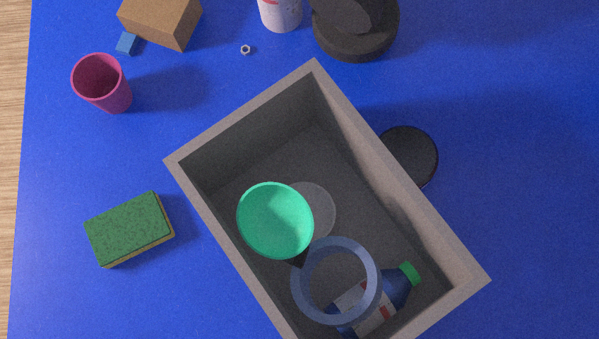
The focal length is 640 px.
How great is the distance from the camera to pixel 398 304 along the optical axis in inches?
29.50

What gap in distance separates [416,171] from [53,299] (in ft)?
1.61

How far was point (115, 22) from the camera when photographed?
0.92 meters

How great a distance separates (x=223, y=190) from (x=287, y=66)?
7.71 inches

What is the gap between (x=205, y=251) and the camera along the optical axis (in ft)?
2.71

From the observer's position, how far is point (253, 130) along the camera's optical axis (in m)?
0.74

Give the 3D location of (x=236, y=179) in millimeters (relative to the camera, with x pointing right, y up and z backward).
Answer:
(-84, -14, -848)

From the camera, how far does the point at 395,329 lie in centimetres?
78.5

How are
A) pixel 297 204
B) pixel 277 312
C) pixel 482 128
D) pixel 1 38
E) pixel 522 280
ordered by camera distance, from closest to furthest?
1. pixel 277 312
2. pixel 297 204
3. pixel 522 280
4. pixel 482 128
5. pixel 1 38

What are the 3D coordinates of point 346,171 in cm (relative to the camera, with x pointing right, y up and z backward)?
(6.2, -0.2, -84.2)

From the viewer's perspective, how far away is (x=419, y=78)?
2.869ft

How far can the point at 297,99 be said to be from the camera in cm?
74.9

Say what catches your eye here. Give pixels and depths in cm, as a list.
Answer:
- block [127, 44]: 89.9 cm
- cup [100, 81]: 87.7 cm
- sponge [128, 229]: 81.3 cm

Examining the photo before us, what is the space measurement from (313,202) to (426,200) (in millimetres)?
207

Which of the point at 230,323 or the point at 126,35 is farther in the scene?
the point at 126,35

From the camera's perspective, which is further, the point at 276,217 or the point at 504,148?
the point at 504,148

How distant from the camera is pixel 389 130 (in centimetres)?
82.1

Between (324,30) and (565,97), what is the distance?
33.3 centimetres
